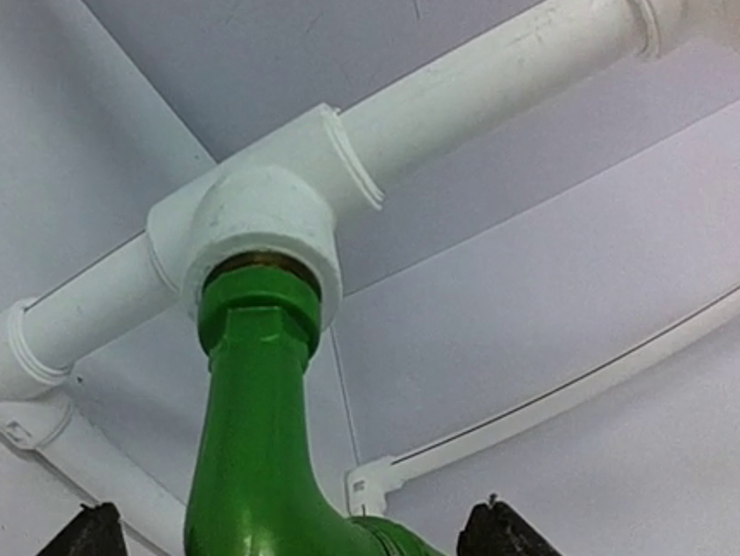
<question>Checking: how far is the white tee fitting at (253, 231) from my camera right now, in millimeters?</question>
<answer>approx. 128 mm</answer>
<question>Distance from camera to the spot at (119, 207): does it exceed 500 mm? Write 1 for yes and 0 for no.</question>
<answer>0</answer>
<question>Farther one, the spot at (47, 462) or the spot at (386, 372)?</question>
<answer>the spot at (386, 372)</answer>
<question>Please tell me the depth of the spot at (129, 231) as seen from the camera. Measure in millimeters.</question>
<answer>approx. 374 mm</answer>
